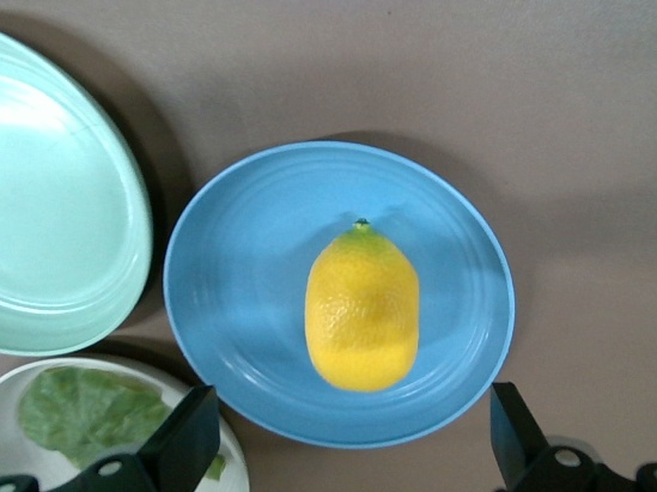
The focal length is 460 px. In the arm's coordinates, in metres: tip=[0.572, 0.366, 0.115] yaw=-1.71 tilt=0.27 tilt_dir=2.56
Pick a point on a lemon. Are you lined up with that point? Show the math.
Lemon: at (363, 291)
Spot straight below the gripper: (375, 305)
Gap right in the picture ~ -0.006 m
Gap up in the picture ~ 0.006 m
Picture right, in the arm's axes = (cos(yaw), sin(yaw)) = (cos(-1.71), sin(-1.71)) = (-0.139, -0.990)
Picture up, in the arm's axes = (-sin(yaw), cos(yaw)) = (0.990, -0.139)
Move = gap right * picture right + gap up * picture up = -0.006 * (-0.139, -0.990) + 0.006 * (0.990, -0.139) = (0.007, 0.005) m
New position = tip + move = (0.572, 0.366) + (0.007, 0.005) = (0.579, 0.371) m
Distance to move = sqrt(0.007**2 + 0.005**2) = 0.009 m
Lined up (within 0.02 m)? 0.009 < 0.02, so yes
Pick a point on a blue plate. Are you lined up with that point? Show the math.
Blue plate: at (248, 238)
Spot straight below the gripper: (375, 305)
Gap right in the picture ~ -0.080 m
Gap up in the picture ~ 0.012 m
Picture right, in the arm's axes = (cos(yaw), sin(yaw)) = (cos(-1.71), sin(-1.71)) = (-0.139, -0.990)
Picture up, in the arm's axes = (-sin(yaw), cos(yaw)) = (0.990, -0.139)
Move = gap right * picture right + gap up * picture up = -0.080 * (-0.139, -0.990) + 0.012 * (0.990, -0.139) = (0.023, 0.078) m
New position = tip + move = (0.572, 0.366) + (0.023, 0.078) = (0.595, 0.444) m
Distance to move = sqrt(0.023**2 + 0.078**2) = 0.081 m
Lined up (within 0.02 m)? 0.081 >= 0.02, so no
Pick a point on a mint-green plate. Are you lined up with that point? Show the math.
Mint-green plate: at (75, 217)
Spot straight below the gripper: (375, 305)
Gap right in the picture ~ -0.186 m
Gap up in the picture ~ 0.022 m
Picture right, in the arm's axes = (cos(yaw), sin(yaw)) = (cos(-1.71), sin(-1.71)) = (-0.139, -0.990)
Picture up, in the arm's axes = (-sin(yaw), cos(yaw)) = (0.990, -0.139)
Move = gap right * picture right + gap up * picture up = -0.186 * (-0.139, -0.990) + 0.022 * (0.990, -0.139) = (0.048, 0.181) m
New position = tip + move = (0.572, 0.366) + (0.048, 0.181) = (0.620, 0.547) m
Distance to move = sqrt(0.048**2 + 0.181**2) = 0.187 m
Lined up (within 0.02 m)? 0.187 >= 0.02, so no
